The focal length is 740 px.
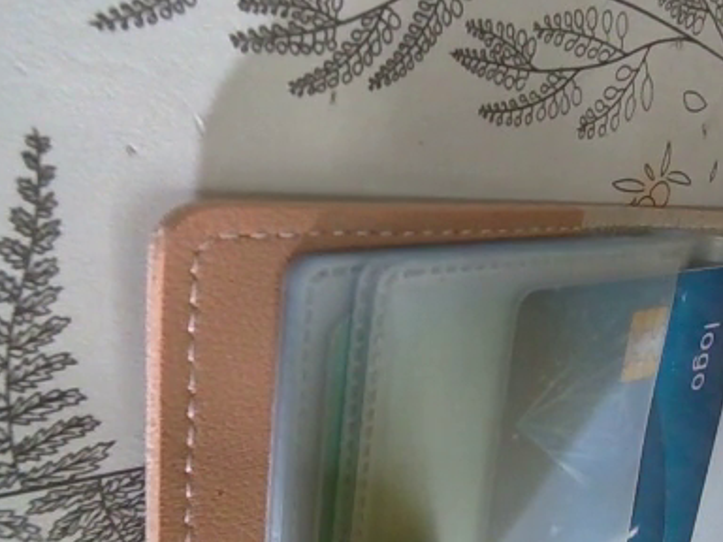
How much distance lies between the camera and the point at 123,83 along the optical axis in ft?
0.222

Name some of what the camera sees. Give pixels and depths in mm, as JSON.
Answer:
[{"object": "unfolded card holder", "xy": [224, 422], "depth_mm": 77}]

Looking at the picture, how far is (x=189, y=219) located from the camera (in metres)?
0.072

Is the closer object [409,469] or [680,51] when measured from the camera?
[409,469]

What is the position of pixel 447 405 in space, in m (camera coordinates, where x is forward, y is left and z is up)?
(0.088, -0.010, -0.016)

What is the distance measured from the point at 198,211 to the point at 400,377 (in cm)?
2.9

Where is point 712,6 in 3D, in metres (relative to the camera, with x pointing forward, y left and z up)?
(0.110, -0.054, 0.040)

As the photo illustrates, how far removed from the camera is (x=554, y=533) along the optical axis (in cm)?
10.5

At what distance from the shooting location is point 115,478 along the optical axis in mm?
76

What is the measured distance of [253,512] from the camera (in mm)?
81

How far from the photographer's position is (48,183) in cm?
6.6

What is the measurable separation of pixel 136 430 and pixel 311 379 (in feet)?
0.060

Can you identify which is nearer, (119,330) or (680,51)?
(119,330)

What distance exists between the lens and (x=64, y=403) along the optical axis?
0.071 metres

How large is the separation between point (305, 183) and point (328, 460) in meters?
0.030

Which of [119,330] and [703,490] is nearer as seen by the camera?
[119,330]

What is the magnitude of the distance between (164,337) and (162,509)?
19 mm

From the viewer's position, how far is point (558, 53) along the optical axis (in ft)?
0.312
